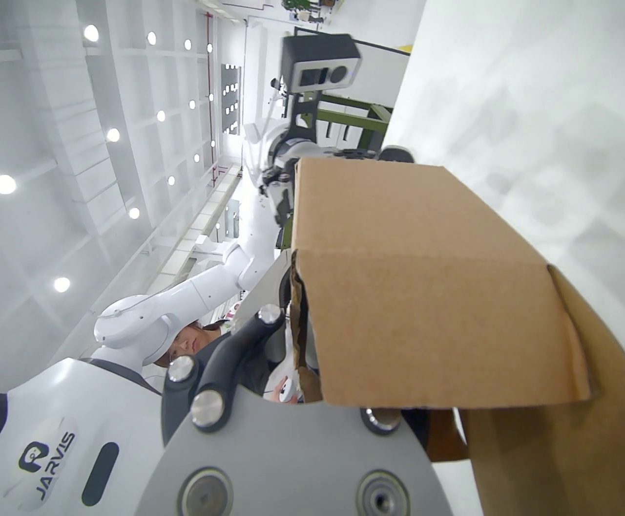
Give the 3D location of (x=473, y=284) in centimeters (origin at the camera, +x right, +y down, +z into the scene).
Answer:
(4.8, 1.1, 6.4)

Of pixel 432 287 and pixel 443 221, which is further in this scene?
pixel 443 221

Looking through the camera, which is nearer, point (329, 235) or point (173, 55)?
point (329, 235)

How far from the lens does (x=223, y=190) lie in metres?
6.558

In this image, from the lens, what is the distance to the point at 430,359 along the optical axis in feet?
0.179

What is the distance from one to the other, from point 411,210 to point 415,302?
0.042 m

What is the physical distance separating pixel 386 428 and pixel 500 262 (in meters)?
0.059

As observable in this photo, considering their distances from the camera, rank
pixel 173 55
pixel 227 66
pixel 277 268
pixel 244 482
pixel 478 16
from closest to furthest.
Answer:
pixel 244 482, pixel 277 268, pixel 478 16, pixel 173 55, pixel 227 66

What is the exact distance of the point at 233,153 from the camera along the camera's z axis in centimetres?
663.1

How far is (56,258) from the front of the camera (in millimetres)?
3292

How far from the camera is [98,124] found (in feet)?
11.910

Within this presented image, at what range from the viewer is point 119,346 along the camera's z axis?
0.410 meters

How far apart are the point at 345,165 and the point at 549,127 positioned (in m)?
0.188

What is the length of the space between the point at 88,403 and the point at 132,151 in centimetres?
530.4

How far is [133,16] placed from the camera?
349.7 centimetres

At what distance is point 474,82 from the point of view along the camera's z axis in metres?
0.244

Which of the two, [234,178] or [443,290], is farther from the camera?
[234,178]

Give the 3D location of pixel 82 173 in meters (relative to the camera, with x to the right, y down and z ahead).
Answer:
(-3.640, -1.156, 3.542)

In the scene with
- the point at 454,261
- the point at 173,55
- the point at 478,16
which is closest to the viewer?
the point at 454,261

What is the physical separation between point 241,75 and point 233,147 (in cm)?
179.8

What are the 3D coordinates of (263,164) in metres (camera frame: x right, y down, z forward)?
(-0.059, -0.110, 0.314)

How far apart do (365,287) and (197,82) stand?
723.5 cm

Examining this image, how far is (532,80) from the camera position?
7.06 inches
